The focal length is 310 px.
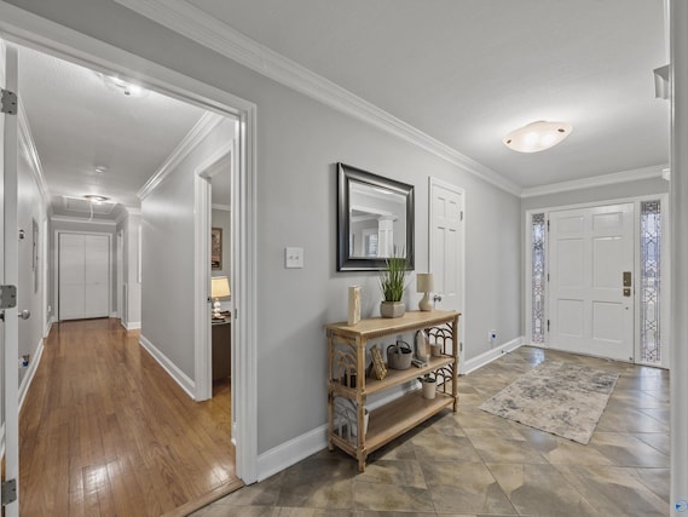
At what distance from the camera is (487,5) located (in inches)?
57.0

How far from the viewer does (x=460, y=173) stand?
3.45 meters

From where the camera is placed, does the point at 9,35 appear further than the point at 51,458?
No

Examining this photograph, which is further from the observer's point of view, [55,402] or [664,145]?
[664,145]

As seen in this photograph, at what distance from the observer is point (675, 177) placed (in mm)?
425

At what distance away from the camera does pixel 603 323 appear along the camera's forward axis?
414 centimetres

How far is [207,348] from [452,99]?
2766 mm

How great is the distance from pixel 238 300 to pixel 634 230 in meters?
4.74

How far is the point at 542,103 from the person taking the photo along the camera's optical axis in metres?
2.32

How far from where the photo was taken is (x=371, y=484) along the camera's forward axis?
5.58 ft

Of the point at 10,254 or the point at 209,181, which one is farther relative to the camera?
the point at 209,181

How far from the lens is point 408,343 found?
2687mm

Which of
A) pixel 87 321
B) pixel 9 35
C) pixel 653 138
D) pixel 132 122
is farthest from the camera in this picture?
pixel 87 321

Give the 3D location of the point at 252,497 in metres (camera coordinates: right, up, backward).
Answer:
(-0.48, -1.23, -1.60)

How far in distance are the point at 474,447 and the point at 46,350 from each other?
5387 mm

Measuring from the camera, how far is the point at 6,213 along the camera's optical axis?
45.1 inches

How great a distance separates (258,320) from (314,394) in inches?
25.9

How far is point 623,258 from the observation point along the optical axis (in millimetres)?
3998

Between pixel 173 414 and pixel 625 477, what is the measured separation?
303 cm

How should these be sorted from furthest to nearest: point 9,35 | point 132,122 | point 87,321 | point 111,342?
point 87,321, point 111,342, point 132,122, point 9,35

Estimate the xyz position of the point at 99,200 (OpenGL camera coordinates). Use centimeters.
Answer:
(-409, 97, -515)

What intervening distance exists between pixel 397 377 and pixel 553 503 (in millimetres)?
969

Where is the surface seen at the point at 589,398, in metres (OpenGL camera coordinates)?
(2.18, -1.25, -2.84)
